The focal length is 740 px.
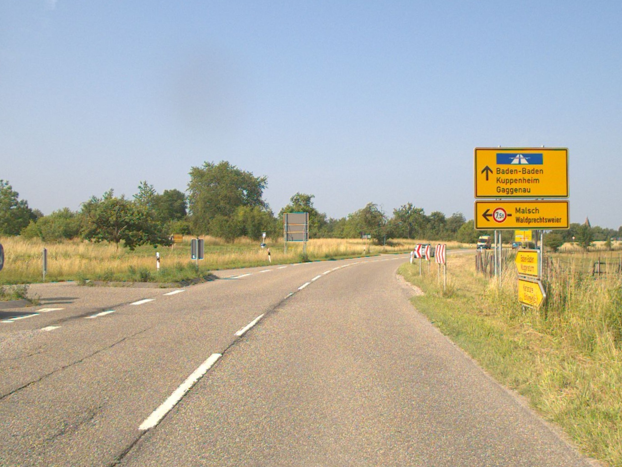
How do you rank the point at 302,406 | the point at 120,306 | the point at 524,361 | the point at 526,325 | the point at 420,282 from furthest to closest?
the point at 420,282, the point at 120,306, the point at 526,325, the point at 524,361, the point at 302,406

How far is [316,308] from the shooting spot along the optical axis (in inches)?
693

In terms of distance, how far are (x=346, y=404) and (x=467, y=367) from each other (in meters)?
2.83

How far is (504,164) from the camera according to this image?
59.5ft

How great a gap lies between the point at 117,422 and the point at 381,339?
635 cm

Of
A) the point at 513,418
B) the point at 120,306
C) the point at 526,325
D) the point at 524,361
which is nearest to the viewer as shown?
the point at 513,418

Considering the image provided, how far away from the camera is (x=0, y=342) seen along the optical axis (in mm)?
11385

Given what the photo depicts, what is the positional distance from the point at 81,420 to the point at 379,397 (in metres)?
2.82

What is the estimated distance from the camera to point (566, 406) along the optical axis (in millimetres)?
6592

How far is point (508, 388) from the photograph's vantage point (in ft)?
26.3

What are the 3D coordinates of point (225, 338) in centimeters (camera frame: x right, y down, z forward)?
(-138, 162, 1191)

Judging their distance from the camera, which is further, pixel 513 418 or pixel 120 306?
pixel 120 306

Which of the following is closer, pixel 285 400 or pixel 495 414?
pixel 495 414

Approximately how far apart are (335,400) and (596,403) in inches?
96.6

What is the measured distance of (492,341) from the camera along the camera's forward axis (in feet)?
36.0

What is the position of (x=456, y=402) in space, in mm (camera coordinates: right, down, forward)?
(1439, 1589, 7258)

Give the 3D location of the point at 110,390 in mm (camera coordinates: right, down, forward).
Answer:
(-2095, 1563, 7740)

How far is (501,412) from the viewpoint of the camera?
6778mm

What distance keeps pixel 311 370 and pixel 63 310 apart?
9544mm

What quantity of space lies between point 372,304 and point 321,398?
39.8ft

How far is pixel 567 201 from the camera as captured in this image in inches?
717

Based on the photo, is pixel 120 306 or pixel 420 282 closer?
pixel 120 306

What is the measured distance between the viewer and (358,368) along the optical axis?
9.18 meters
